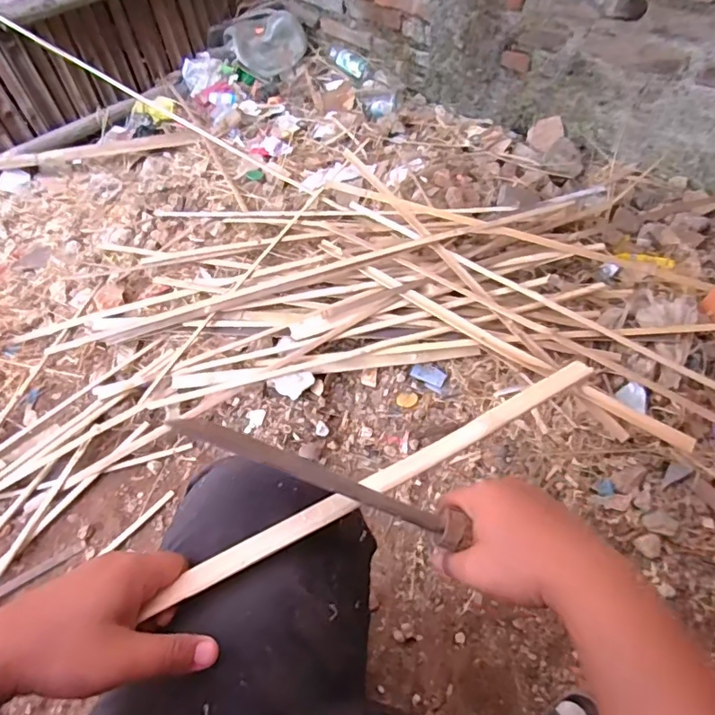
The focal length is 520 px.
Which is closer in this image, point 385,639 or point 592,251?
point 385,639

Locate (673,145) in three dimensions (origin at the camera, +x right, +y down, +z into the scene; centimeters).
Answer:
(70.3, -47.3, 116.2)

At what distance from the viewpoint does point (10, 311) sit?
44.16 inches

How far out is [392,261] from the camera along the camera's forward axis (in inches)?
40.37

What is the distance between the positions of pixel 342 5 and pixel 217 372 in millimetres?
1151

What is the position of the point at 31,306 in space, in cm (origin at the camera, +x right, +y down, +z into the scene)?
(-70.3, -11.0, 112.6)

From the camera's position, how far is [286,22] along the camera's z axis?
1543 mm

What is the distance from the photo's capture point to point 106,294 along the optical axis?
1.117 m

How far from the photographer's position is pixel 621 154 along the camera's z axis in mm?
1226

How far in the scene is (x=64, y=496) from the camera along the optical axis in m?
0.880

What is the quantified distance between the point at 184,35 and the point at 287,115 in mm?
451

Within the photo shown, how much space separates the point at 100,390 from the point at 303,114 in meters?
0.932

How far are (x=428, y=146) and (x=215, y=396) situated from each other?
32.79 inches

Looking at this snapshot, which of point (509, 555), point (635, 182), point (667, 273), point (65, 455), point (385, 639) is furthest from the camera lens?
point (635, 182)

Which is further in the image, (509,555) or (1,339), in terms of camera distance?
(1,339)

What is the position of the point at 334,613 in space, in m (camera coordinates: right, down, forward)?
(-0.017, 0.193, 0.393)

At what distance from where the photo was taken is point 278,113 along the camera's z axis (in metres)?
1.447

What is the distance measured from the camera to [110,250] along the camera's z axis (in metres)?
1.190

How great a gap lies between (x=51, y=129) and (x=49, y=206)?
26.6cm

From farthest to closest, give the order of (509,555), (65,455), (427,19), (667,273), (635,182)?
(427,19) > (635,182) > (667,273) > (65,455) > (509,555)

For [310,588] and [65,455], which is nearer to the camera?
[310,588]

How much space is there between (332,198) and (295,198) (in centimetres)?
10.0

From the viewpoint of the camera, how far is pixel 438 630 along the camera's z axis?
727 mm
